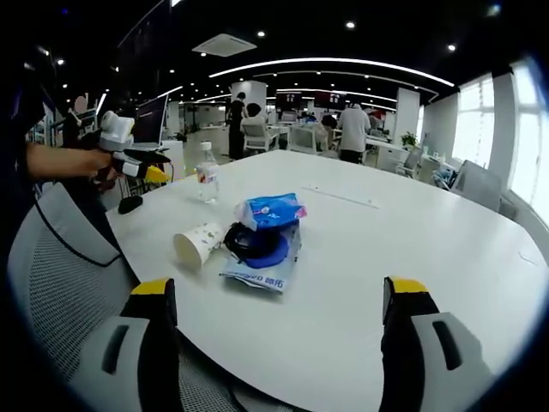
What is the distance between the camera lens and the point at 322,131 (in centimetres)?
233.6

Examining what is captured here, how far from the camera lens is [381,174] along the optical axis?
0.926 m

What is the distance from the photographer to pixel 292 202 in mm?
396

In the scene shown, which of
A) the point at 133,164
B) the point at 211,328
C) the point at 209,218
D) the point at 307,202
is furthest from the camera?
the point at 307,202

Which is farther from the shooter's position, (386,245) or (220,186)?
(220,186)

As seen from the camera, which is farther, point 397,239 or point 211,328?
point 397,239

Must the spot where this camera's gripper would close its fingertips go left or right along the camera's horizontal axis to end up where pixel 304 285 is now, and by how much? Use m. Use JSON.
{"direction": "right", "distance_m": 0.033}

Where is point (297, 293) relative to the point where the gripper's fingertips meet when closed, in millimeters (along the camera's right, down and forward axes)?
(19, 86, 132)

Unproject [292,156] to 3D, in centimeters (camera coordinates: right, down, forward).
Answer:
(9.0, -30.1, 115.2)

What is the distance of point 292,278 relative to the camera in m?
0.288

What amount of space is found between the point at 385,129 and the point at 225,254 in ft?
20.700

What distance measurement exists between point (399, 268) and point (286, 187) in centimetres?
46.7

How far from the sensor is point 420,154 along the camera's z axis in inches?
79.90

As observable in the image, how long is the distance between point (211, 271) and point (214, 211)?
0.221 m

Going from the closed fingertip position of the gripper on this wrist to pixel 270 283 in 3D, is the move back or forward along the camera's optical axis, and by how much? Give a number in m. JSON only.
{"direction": "forward", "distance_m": 0.127}

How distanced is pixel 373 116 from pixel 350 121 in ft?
11.892

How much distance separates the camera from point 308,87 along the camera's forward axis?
521.9cm

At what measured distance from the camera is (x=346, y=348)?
0.167 meters

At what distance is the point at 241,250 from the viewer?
1.058 ft

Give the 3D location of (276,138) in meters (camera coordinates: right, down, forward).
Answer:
(-0.030, -1.226, 3.311)

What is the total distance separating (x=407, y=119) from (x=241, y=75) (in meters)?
5.502

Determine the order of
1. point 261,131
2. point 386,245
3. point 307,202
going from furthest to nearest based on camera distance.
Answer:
point 261,131 → point 307,202 → point 386,245

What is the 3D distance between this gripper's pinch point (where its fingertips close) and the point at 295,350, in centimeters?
13.8

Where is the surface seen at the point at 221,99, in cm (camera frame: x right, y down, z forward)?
(-186.1, -339.4, 509.1)

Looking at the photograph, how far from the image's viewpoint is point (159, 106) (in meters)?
0.609

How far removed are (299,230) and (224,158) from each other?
407.9cm
